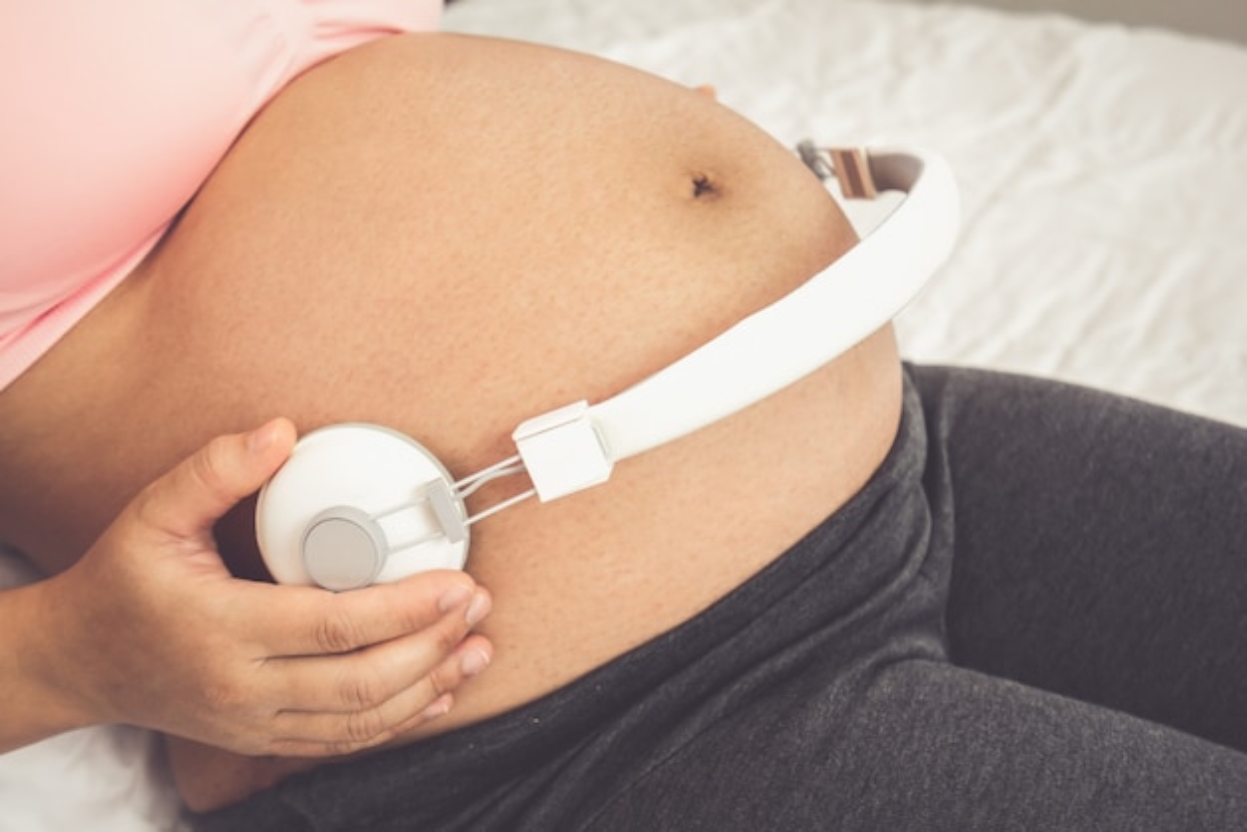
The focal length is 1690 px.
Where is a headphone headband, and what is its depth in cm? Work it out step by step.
Position in the image: (763, 333)
Edges: (540, 492), (955, 198)
Size in the image = √((955 - 540)² + (492 - 198)²) = 509 px
True size ≈ 15.7 cm
Distance from the camera = focal length × true size / size in the image = 1690 × 15.7 / 509 = 52.1 cm
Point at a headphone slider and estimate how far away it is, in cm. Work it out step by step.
Position in the image: (562, 452)
Edges: (540, 416), (584, 488)
Size in the image = √((584 - 540)² + (488 - 416)²) = 84 px
True size ≈ 2.6 cm
Distance from the camera = focal length × true size / size in the image = 1690 × 2.6 / 84 = 52.3 cm
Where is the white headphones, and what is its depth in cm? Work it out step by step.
Position in the image: (578, 442)
Edges: (273, 568), (955, 227)
Size in the image = √((955 - 273)² + (568 - 227)²) = 762 px
True size ≈ 23.7 cm
Distance from the camera = focal length × true size / size in the image = 1690 × 23.7 / 762 = 52.6 cm
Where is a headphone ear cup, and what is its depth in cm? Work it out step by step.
Position in the image: (359, 510)
Edges: (255, 514), (465, 506)
Size in the image = √((465 - 255)² + (514 - 506)²) = 210 px
True size ≈ 6.5 cm
Distance from the camera = focal length × true size / size in the image = 1690 × 6.5 / 210 = 52.3 cm
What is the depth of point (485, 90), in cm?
62.2
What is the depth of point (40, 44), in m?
0.560
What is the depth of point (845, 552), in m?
0.598
